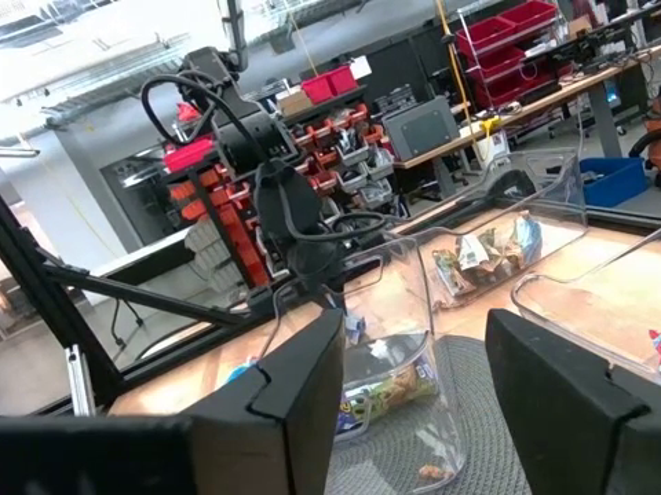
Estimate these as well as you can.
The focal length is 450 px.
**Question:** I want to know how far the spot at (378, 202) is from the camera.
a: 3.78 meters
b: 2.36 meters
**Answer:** b

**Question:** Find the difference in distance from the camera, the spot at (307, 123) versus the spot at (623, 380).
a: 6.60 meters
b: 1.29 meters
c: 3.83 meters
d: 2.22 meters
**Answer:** d

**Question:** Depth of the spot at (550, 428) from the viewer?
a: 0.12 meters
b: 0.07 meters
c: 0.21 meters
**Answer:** b

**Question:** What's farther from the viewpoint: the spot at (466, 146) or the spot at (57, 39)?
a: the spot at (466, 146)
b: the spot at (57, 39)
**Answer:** b

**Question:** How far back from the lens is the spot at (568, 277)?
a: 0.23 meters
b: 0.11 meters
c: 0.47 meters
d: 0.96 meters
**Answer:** c

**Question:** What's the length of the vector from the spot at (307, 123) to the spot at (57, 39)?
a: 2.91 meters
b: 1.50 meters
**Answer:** a

